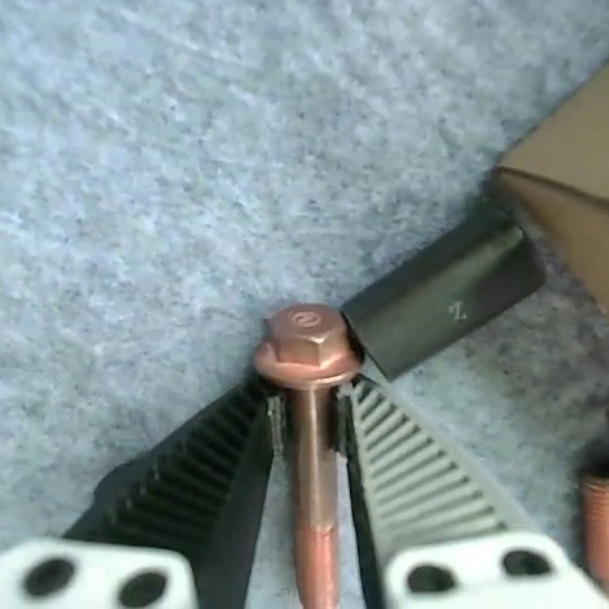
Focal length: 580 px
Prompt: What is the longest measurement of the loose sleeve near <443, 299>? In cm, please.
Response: 3.5 cm

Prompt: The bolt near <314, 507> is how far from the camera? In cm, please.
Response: 11.8 cm

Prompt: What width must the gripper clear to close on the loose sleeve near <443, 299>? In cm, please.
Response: 1.7 cm

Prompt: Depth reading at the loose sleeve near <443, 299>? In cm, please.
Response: 10.5 cm

